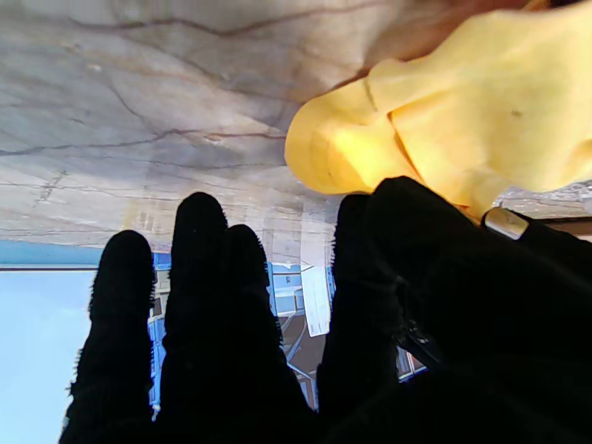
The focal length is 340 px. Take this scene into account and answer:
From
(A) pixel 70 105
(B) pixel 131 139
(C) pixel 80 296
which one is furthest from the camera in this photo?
(C) pixel 80 296

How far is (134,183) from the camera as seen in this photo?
16.6cm

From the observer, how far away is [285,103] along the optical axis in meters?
0.107

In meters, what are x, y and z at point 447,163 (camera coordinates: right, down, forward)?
(0.051, -0.020, 0.121)

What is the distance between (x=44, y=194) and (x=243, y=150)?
128 mm

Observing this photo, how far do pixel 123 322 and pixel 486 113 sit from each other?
0.113m

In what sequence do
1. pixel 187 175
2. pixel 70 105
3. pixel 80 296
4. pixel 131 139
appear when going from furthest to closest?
pixel 80 296 → pixel 187 175 → pixel 131 139 → pixel 70 105

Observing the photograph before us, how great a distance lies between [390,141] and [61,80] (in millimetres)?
100

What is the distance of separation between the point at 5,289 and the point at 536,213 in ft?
1.484

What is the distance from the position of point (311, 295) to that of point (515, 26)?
0.532m

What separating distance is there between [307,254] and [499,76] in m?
0.369

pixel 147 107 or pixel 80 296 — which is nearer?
pixel 147 107

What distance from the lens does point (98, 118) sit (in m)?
0.107

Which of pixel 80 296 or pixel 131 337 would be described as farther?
pixel 80 296

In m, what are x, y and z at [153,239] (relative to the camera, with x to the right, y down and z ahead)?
(-0.136, 0.017, 0.308)

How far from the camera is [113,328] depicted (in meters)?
0.089

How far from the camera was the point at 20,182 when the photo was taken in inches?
6.12

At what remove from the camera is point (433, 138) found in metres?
0.107

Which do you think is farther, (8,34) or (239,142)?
(239,142)

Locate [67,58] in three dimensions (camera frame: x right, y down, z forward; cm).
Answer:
(-5.9, -4.2, 7.9)

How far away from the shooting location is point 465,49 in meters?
0.080

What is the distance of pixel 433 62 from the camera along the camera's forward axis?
0.086m

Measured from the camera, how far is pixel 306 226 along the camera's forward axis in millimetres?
276
